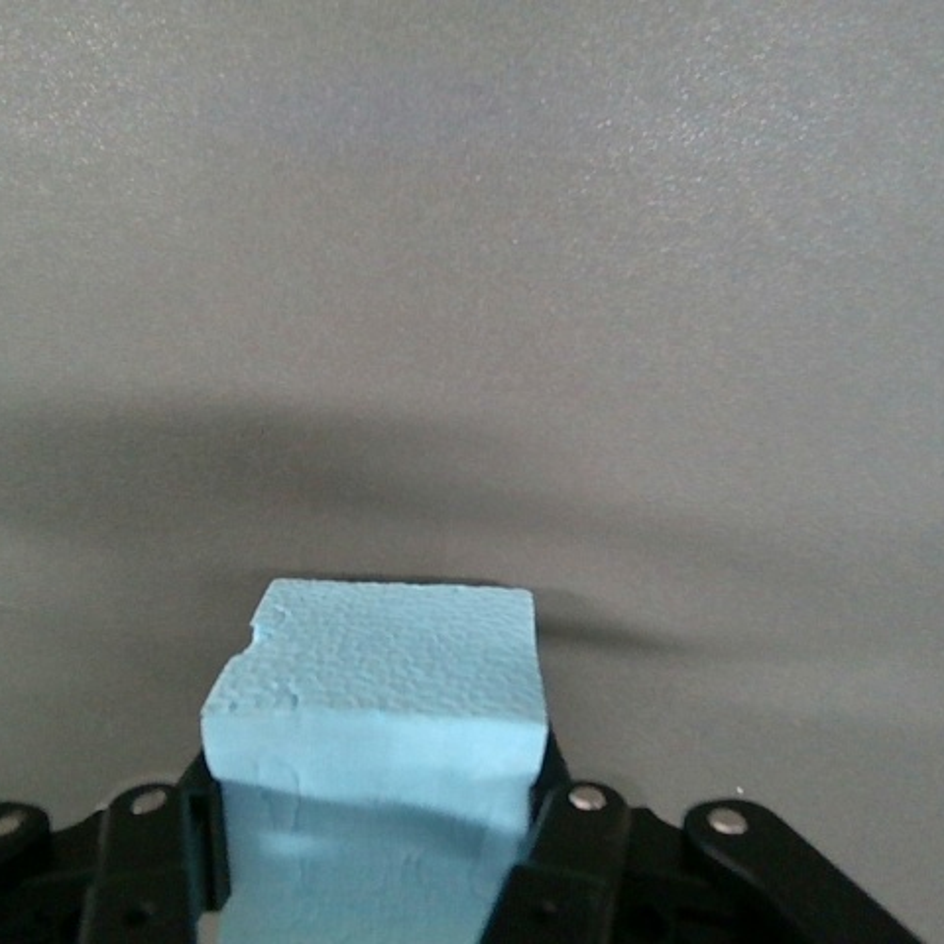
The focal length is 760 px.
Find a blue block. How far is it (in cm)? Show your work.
Pixel: (374, 728)
Opposite edges: (209, 762), (539, 762)
Size in pixels = 539 - 209 = 330 px
Physical size: about 5.2 cm
Distance = focal length * physical size / size in pixels = 760 * 5.2 / 330 = 12.0 cm
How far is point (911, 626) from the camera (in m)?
0.177
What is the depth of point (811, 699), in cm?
18.3
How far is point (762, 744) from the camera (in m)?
0.186
